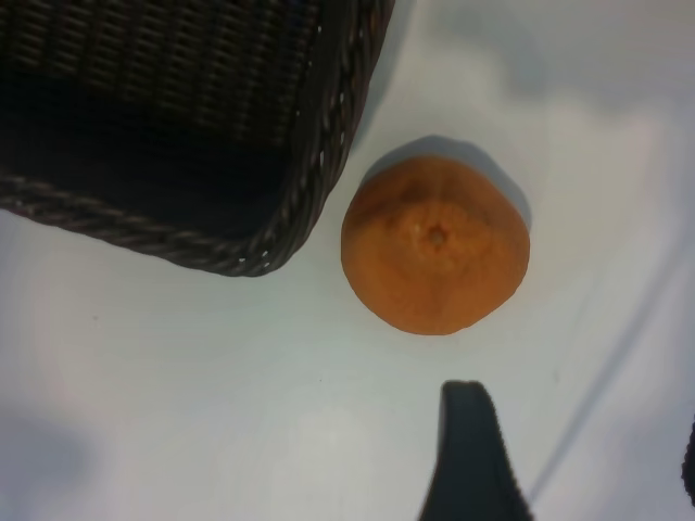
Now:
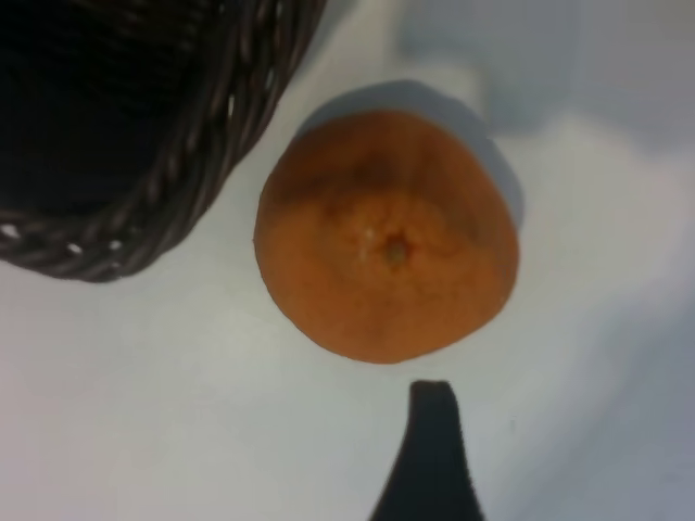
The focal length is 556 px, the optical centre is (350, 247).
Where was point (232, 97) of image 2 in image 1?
[322, 152]
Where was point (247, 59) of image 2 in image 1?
[328, 131]
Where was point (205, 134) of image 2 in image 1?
[310, 177]
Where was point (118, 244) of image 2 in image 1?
[266, 253]
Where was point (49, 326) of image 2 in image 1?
[206, 346]
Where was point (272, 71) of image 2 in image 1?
[343, 133]
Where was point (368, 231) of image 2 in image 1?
[416, 227]
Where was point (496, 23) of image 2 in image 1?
[484, 86]
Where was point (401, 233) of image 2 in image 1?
[438, 225]
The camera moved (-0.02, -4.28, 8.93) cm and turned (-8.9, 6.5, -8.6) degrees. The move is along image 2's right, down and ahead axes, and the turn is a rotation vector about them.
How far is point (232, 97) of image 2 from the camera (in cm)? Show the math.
In image 1: (322, 152)
Lens distortion: small
With the camera's turn undone = (322, 152) rotated by (8.9, -6.5, 8.6) degrees = (278, 50)
Shift in y = 50 - 97 = -47 px
Pixels from centre = 50 - 247 = -197 px
Depth = (focal length × move down - pixels from centre × move ahead) / shift = (556 × (-4.28) - (-197) × 8.93) / (-47) = (-2379.68 - (-1759.21)) / (-47) = -620.47 / (-47) = 13.2 cm
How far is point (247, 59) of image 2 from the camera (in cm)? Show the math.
In image 1: (328, 131)
Lens distortion: small
With the camera's turn undone = (328, 131) rotated by (8.9, -6.5, 8.6) degrees = (287, 29)
Shift in x = 287 - 247 = 40 px
Pixels from centre = 287 - 350 = -63 px
Depth = (focal length × move right - pixels from centre × move ahead) / shift = (556 × (-0.02) - (-63) × 8.93) / 40 = (-11.12 - (-562.59)) / 40 = 551.47 / 40 = 13.8 cm
